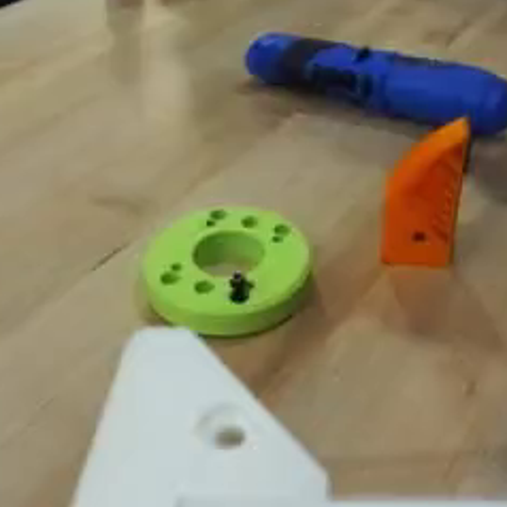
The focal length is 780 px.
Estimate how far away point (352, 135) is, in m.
0.554
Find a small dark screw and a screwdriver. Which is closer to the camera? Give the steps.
Small dark screw: at (239, 284), depth: about 38.8 cm
Screwdriver: at (424, 90), depth: about 54.3 cm
Depths: 38.8 < 54.3
Answer: small dark screw
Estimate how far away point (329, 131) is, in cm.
55.8
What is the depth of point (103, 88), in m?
0.590
